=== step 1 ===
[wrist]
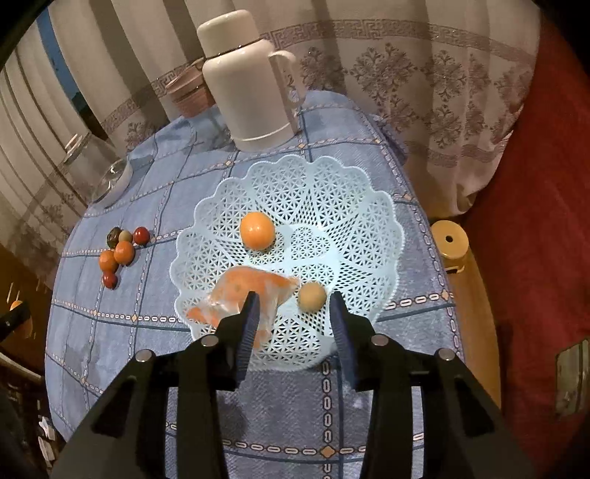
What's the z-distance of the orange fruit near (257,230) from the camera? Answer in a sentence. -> Measured from the camera, the orange fruit near (257,230) is 0.230 m away.
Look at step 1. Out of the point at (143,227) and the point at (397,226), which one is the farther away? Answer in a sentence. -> Between the point at (143,227) and the point at (397,226), the more distant from the lens is the point at (143,227).
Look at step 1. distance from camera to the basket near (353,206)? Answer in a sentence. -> The distance between the lens and the basket near (353,206) is 0.225 m.
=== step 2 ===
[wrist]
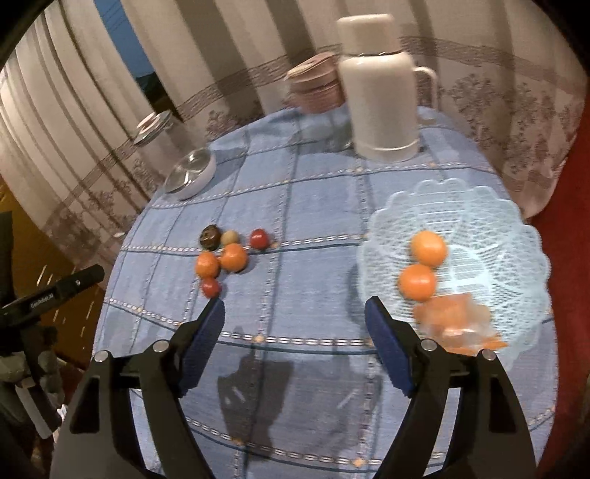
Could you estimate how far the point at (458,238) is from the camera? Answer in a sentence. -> Measured from the camera, the point at (458,238) is 0.224 m away.
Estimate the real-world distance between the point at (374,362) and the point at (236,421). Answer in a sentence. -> The real-world distance between the point at (374,362) and the point at (236,421) is approximately 0.163 m.
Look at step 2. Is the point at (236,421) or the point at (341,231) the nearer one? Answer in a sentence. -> Checking the point at (236,421) against the point at (341,231), the one with less depth is the point at (236,421).
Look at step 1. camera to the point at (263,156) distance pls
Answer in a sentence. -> The distance between the lens and the point at (263,156) is 0.350 m.
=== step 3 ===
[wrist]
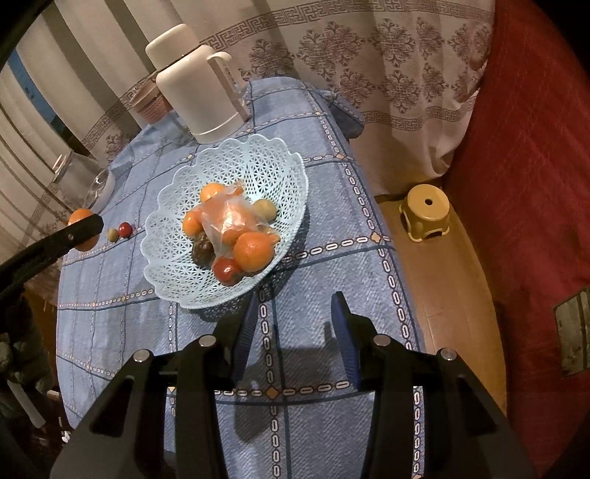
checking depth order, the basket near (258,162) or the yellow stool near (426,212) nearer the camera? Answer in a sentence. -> Comparing how far the basket near (258,162) and the yellow stool near (426,212) are from the camera, the nearer is the basket.
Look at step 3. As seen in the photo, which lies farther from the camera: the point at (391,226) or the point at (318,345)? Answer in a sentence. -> Comparing how far the point at (391,226) and the point at (318,345) are from the camera, the farther is the point at (391,226).
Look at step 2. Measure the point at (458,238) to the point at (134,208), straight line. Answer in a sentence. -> Between the point at (458,238) and the point at (134,208), the distance is 1.109 m.
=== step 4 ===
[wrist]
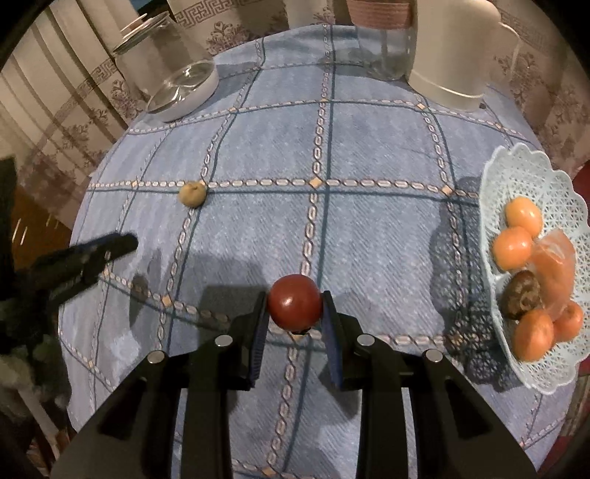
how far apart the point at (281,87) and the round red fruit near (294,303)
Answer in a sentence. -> Between the point at (281,87) and the round red fruit near (294,303), the distance is 0.307 m.
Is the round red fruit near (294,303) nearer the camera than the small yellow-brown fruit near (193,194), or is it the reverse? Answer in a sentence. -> The nearer to the camera, of the round red fruit near (294,303) and the small yellow-brown fruit near (193,194), is the round red fruit.
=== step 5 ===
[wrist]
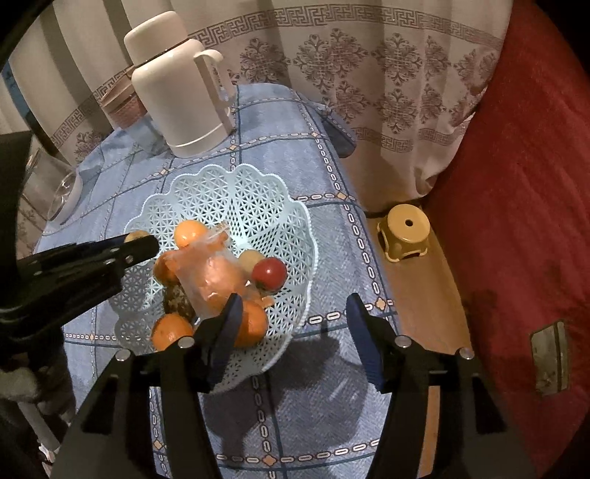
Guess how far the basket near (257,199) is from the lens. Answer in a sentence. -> From the viewpoint of this photo, the basket near (257,199) is 0.227 m away.
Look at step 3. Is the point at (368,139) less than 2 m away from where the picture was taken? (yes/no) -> yes
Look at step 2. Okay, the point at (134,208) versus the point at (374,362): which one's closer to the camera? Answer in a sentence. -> Between the point at (374,362) and the point at (134,208), the nearer to the camera turns out to be the point at (374,362).
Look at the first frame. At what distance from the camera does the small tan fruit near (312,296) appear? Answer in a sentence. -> From the lens, the small tan fruit near (312,296) is about 0.189 m away.
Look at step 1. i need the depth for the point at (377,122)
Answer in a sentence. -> The range from the camera to the point at (377,122) is 0.450 m.
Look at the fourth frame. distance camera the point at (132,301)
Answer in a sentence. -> The depth at the point at (132,301) is 0.198 m.
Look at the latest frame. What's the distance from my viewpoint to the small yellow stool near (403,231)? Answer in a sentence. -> From where the picture was taken, the small yellow stool near (403,231) is about 0.844 m away.
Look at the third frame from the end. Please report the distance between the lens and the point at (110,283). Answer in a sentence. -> The image puts the point at (110,283) at a depth of 0.317 m.
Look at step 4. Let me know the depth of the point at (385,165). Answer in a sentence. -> The estimated depth of the point at (385,165) from the camera is 0.192 m.
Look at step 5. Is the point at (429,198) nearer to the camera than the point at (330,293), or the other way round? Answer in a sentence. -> When the point at (330,293) and the point at (429,198) are compared by distance to the camera, the closer is the point at (330,293).
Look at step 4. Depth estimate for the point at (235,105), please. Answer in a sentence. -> The point at (235,105) sits 0.281 m from the camera.
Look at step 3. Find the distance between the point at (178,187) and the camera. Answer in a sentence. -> The range from the camera to the point at (178,187) is 0.285 m.
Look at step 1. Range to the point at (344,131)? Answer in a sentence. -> Measured from the camera, the point at (344,131) is 0.343 m away.
